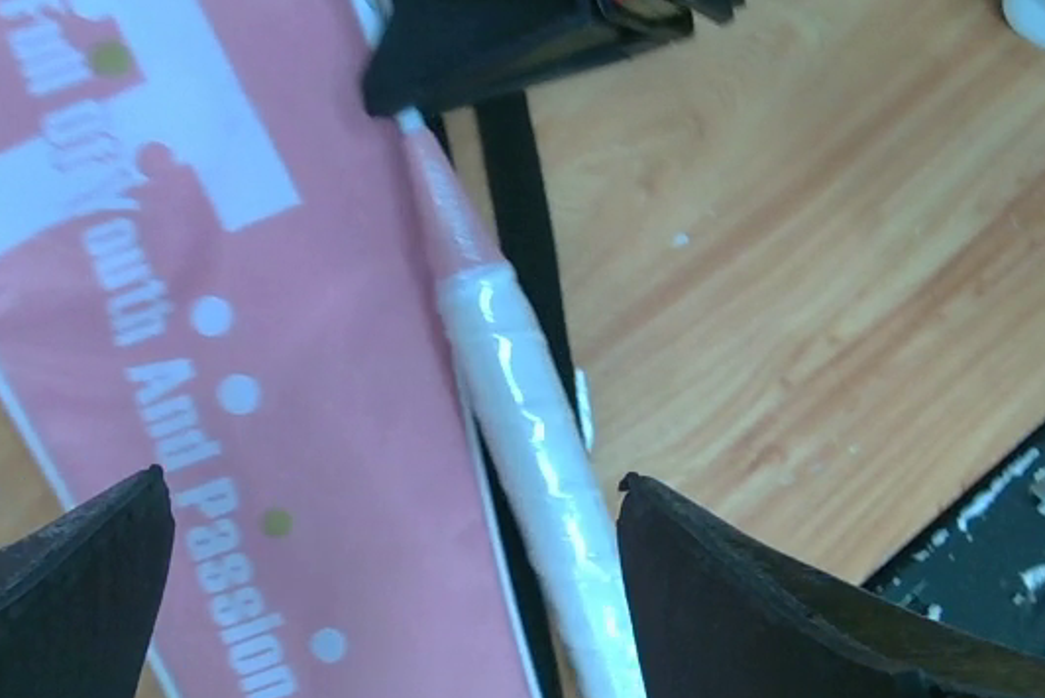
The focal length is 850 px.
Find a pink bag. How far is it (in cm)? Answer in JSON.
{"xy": [95, 65], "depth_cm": 25.5}
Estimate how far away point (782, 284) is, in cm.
30.1
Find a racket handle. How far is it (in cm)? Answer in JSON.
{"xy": [529, 425], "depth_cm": 24.3}
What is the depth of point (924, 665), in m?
0.073
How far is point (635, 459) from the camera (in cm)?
29.4
